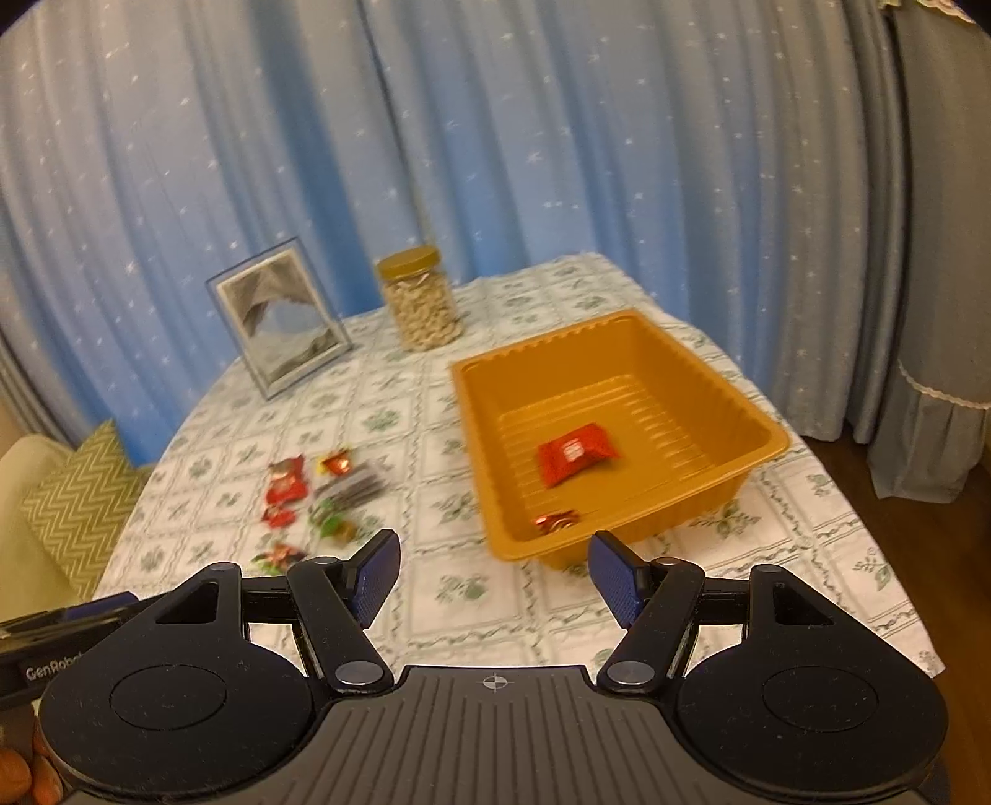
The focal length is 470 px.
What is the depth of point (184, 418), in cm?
107.6
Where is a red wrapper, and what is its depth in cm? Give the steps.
Position in the image: (562, 457)
Opposite edges: (539, 469), (607, 437)
Size in the image = sqrt((607 - 539)**2 + (469 - 437)**2) = 75 px
Real size ~ 6.6 cm
Depth = focal length * real size / size in the image = 470 * 6.6 / 75 = 41.4 cm
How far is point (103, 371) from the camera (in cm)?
96.9
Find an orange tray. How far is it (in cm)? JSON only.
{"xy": [686, 434], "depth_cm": 39.5}
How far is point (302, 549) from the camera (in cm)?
40.3
